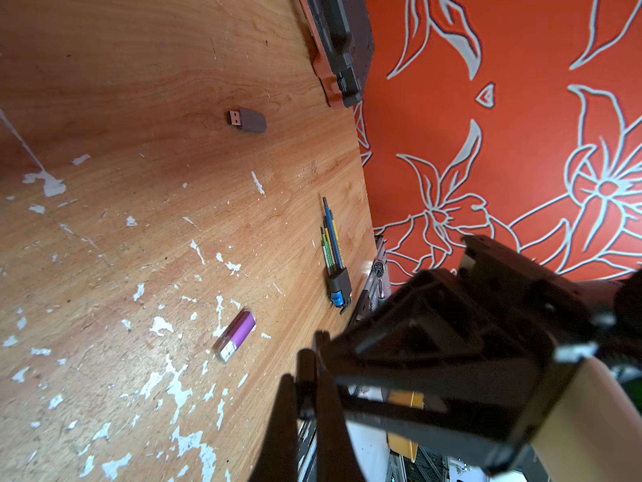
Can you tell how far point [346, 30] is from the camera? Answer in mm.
397 millimeters

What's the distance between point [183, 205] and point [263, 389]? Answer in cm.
20 centimeters

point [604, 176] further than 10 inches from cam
yes

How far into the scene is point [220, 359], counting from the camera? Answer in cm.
24 centimeters

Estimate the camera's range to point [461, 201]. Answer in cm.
67 centimeters

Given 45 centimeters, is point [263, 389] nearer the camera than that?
yes

